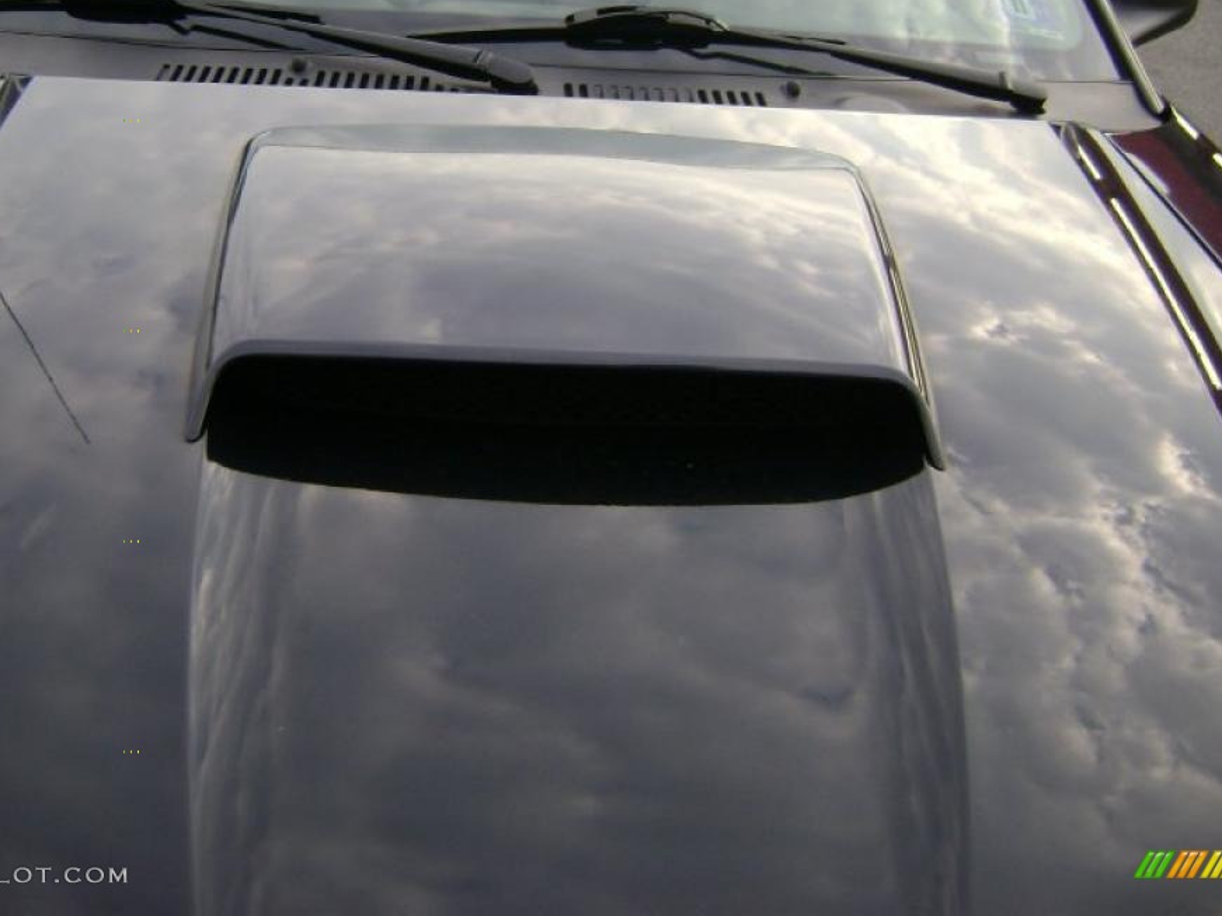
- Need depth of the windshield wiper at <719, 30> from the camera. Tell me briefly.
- 2.67 metres or so.
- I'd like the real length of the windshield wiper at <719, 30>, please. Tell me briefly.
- It comes to about 0.70 metres.
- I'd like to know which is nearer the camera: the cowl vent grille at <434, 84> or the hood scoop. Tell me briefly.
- Pretty sure it's the hood scoop.
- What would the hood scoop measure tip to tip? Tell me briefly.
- Around 0.62 metres, longest side.
